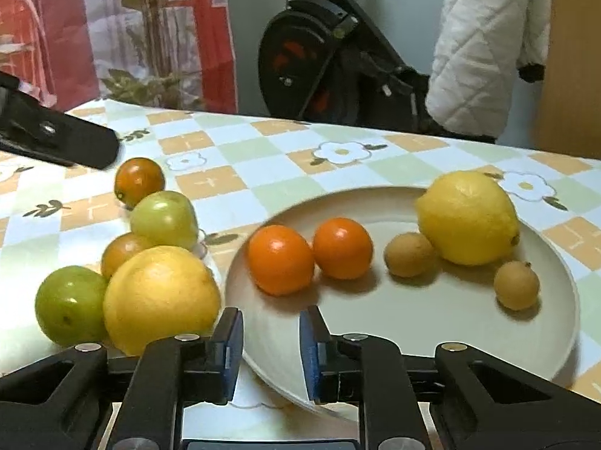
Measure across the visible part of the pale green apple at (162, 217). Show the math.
Physical size ~ 4.6 cm
Edges: (129, 213), (197, 223)
Apparent size = sqrt((197 - 129)**2 + (223 - 213)**2) = 69 px
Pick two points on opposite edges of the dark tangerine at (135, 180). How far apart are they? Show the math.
Physical size ~ 4.3 cm
Edges: (114, 194), (159, 165)
Apparent size = sqrt((159 - 114)**2 + (194 - 165)**2) = 54 px
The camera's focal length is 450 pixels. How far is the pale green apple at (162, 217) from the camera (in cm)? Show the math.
Distance = focal length * physical size / apparent size = 450 * 4.6 / 69 = 30.0 cm
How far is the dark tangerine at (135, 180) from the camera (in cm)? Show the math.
Distance = focal length * physical size / apparent size = 450 * 4.3 / 54 = 35.8 cm
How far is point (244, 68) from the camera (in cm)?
158.4
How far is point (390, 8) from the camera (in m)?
1.334
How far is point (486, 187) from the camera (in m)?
0.241
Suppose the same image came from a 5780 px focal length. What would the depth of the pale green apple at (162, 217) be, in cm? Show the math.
Distance = focal length * physical size / apparent size = 5780 * 4.6 / 69 = 385.3 cm
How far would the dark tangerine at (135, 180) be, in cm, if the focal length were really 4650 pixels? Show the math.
Distance = focal length * physical size / apparent size = 4650 * 4.3 / 54 = 370.3 cm
